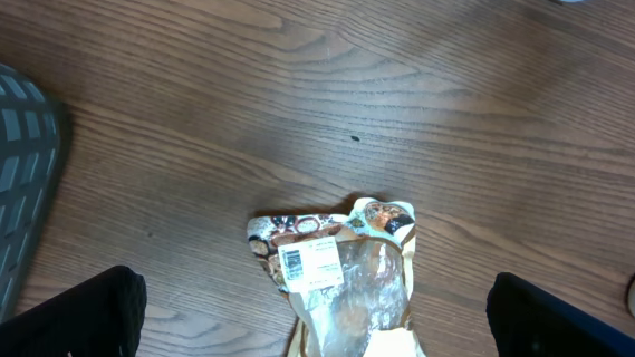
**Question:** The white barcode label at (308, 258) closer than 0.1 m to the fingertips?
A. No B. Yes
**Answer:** A.

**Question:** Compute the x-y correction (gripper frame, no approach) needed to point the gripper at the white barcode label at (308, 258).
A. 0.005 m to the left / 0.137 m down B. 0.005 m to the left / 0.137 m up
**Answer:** A.

